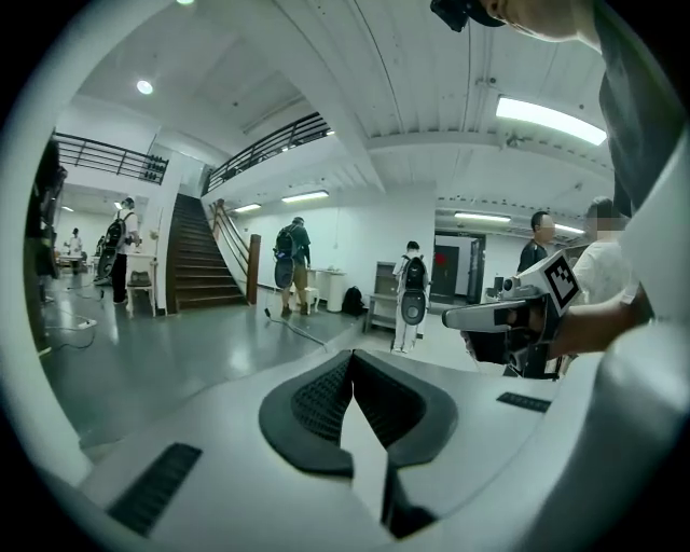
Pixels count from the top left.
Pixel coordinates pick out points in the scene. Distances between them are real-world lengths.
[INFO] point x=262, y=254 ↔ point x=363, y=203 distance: 3.2 m
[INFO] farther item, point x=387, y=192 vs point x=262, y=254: Point x=262, y=254
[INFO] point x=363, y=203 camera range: 3.3 m
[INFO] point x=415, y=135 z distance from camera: 1.6 m
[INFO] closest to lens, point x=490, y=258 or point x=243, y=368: Point x=243, y=368
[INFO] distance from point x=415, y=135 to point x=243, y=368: 3.1 m
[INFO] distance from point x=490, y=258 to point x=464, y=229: 1.3 m
